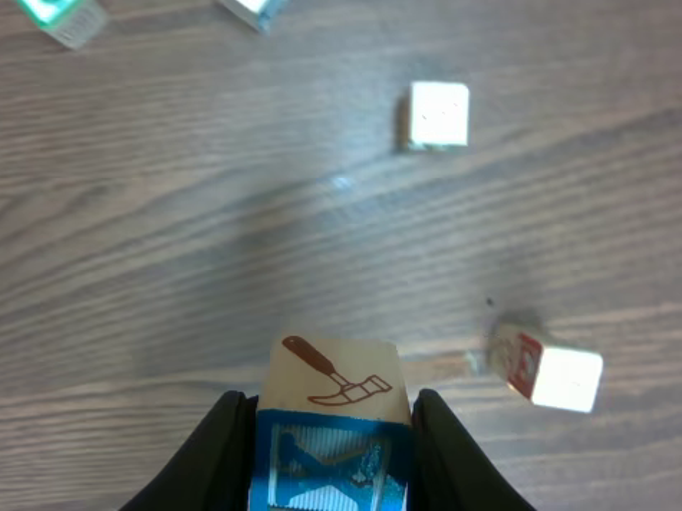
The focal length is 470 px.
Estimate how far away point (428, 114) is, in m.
0.244
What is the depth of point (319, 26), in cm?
26.7
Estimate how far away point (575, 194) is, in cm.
28.0
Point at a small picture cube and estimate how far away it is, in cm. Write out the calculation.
Pixel: (438, 101)
Edges: (438, 148), (440, 82)
Size in the image = √((440 − 438)² + (148 − 82)²) = 66 px
Physical size ≈ 3.4 cm
Distance = focal length × physical size / size in the image = 470 × 3.4 / 66 = 24.2 cm
